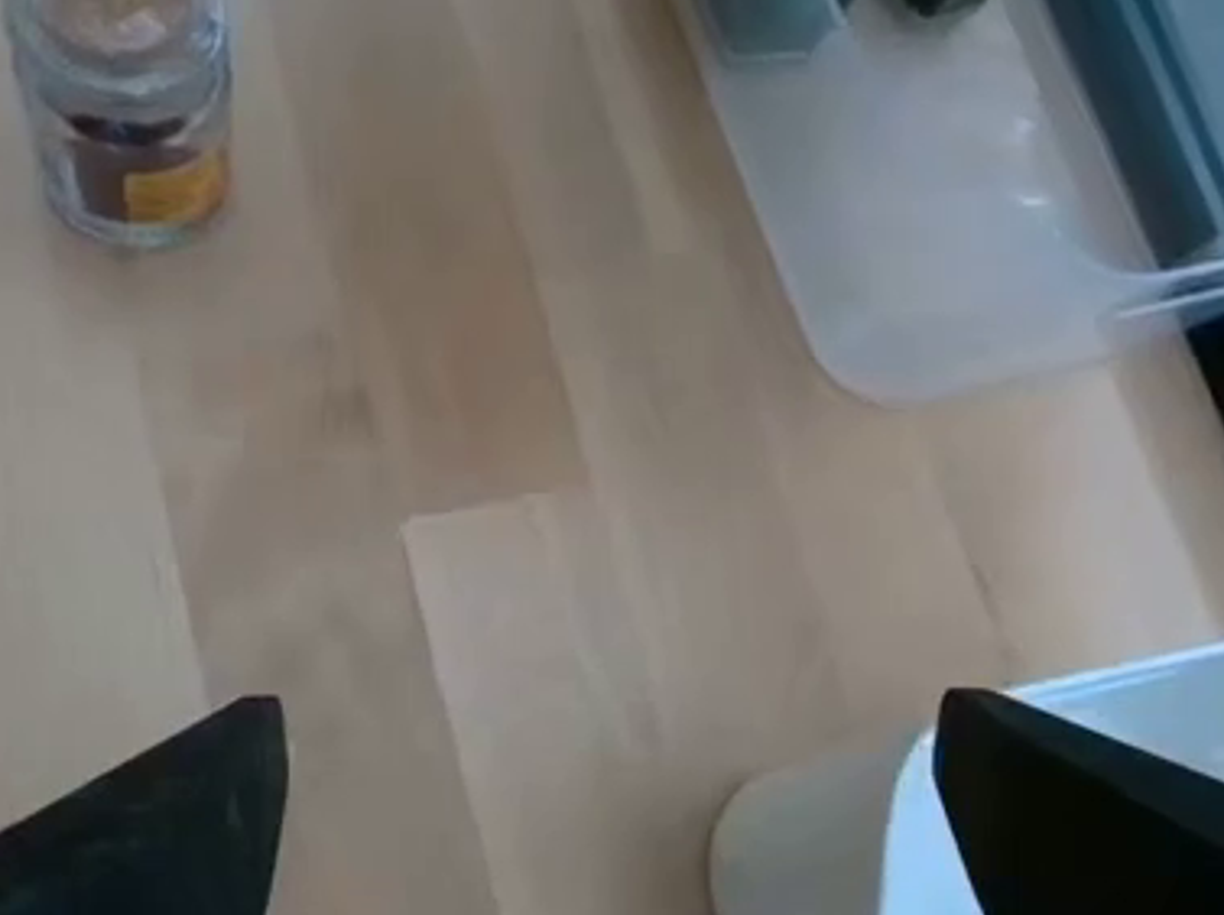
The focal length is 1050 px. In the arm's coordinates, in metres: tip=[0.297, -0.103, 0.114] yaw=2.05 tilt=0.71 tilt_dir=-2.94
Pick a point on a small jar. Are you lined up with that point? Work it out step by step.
Small jar: at (118, 53)
Going straight down, the gripper lands at: (420, 840)
Offset right in the picture ≈ -0.067 m
Offset up in the picture ≈ 0.129 m
Picture right, in the arm's axes = (cos(yaw), sin(yaw)) = (cos(2.05), sin(2.05)) = (-0.461, 0.887)
Picture up, in the arm's axes = (-sin(yaw), cos(yaw)) = (-0.887, -0.461)
Move = offset right × picture right + offset up × picture up = -0.067 × (-0.461, 0.887) + 0.129 × (-0.887, -0.461) = (-0.084, -0.119) m
Target = tip + move = (0.297, -0.103) + (-0.084, -0.119) = (0.213, -0.222) m
Length of the move = √((-0.084)² + (-0.119)²) = 0.146 m
Lined up (within 0.02 m)? 0.146 ≥ 0.02, so no
